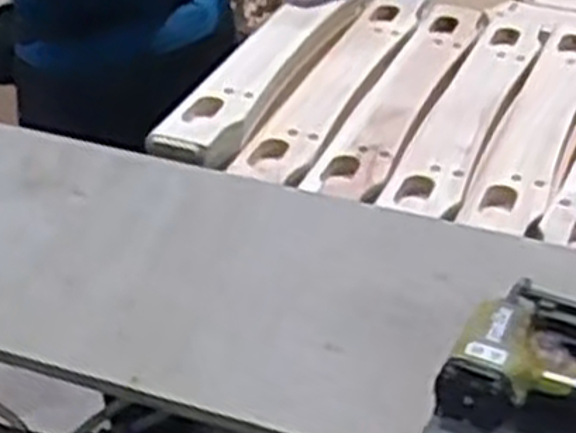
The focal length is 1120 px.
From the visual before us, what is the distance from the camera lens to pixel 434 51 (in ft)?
4.274

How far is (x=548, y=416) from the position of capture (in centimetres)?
70.5

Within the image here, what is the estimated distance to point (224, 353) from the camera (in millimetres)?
771

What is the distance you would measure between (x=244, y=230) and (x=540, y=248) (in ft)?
0.757

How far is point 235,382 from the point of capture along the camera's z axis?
0.742 metres

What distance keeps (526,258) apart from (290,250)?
0.179 metres

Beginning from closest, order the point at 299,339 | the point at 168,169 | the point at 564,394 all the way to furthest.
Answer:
the point at 564,394 → the point at 299,339 → the point at 168,169

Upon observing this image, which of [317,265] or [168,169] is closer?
[317,265]

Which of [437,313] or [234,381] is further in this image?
[437,313]

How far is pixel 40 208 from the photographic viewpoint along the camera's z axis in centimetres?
90.3

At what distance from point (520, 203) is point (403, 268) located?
0.721 ft

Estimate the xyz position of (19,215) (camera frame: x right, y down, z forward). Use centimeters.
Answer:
(-21.7, -0.1, 89.2)

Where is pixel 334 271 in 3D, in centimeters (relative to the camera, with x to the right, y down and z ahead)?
(3.5, 4.2, 85.7)

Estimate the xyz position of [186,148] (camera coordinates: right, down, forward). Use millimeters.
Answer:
(-94, -63, 1033)

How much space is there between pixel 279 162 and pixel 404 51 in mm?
292

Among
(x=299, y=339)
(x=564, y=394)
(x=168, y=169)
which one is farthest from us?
(x=168, y=169)

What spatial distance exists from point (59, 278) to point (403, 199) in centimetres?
35.1

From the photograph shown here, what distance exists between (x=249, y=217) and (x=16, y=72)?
64.4 centimetres

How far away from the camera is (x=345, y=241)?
888mm

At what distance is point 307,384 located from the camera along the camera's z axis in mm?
750

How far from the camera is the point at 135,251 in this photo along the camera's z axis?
0.862 m

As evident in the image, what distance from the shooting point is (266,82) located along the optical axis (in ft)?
3.877
